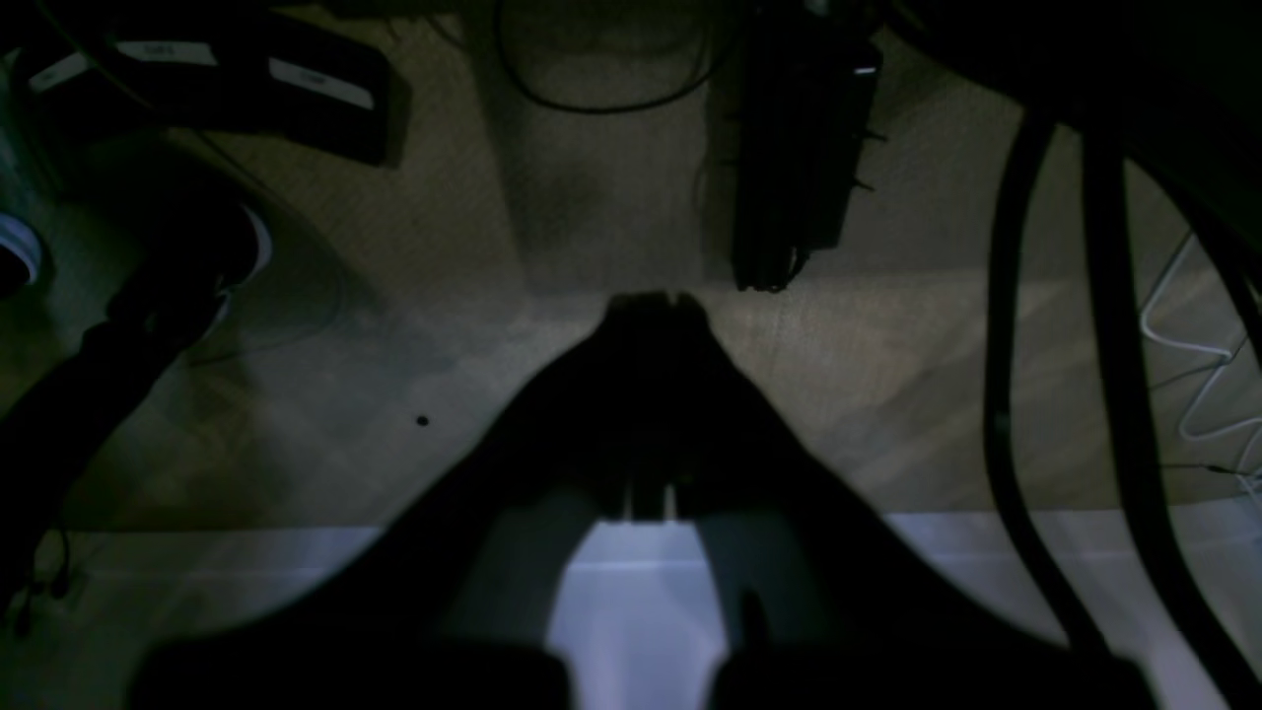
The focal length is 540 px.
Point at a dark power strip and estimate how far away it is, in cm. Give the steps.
Location: (799, 147)
Edges: (740, 138), (857, 155)
Size in pixels = sqrt((857 - 740)^2 + (155 - 138)^2) = 118 px
Actual size: about 11.6 cm
Distance from the camera = focal length * actual size / size in pixels = 540 * 11.6 / 118 = 53.1 cm
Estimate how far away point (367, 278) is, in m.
0.710
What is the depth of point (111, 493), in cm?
112.2
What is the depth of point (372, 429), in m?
0.949
